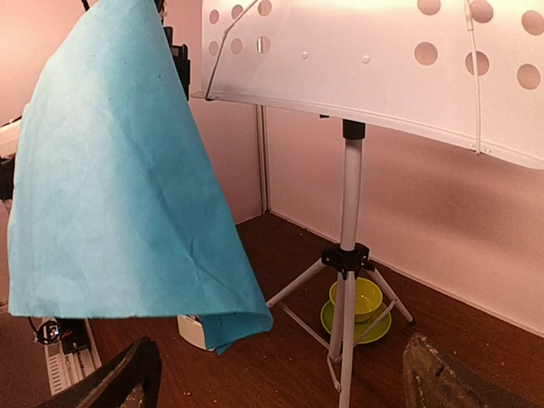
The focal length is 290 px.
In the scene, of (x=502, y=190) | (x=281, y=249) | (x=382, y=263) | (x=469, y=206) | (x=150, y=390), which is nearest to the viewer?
(x=150, y=390)

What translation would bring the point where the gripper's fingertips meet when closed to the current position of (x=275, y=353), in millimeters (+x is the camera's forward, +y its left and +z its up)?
(411, 2, -236)

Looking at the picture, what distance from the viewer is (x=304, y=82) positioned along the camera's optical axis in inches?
10.58

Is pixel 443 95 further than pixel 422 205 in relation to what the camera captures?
No

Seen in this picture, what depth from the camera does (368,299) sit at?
0.59m

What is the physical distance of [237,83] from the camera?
1.060ft

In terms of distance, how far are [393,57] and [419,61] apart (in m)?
0.02

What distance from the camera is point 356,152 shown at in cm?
29.5

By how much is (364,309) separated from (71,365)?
2.086 feet

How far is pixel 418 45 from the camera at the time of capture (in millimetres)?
188

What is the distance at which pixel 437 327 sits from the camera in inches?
20.31

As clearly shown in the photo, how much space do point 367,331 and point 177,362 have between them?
1.220 feet

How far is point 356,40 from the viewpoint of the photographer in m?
0.22

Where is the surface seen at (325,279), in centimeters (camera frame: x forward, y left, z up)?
(70.5, -12.3, -19.5)

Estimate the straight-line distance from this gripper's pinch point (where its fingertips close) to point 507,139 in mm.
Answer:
217

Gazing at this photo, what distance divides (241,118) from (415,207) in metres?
0.63

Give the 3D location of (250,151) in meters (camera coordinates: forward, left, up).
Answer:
(1.023, 0.093, 0.179)

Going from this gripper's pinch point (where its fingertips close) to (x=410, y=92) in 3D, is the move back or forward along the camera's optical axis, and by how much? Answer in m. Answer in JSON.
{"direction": "forward", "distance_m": 0.116}

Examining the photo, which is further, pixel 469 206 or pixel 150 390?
pixel 469 206

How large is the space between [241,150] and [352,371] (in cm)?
77.7

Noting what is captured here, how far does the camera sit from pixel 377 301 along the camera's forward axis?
558 millimetres

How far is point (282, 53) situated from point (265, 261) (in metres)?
0.61

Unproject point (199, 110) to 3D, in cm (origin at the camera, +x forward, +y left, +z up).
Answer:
(84.2, 23.8, 28.3)

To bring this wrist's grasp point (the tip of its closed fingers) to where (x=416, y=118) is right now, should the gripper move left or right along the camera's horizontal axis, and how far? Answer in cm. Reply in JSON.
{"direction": "right", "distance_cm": 11.5}

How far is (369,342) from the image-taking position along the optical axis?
0.49 meters

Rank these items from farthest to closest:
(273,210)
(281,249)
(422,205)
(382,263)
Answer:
1. (273,210)
2. (281,249)
3. (382,263)
4. (422,205)

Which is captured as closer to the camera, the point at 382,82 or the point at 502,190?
the point at 382,82
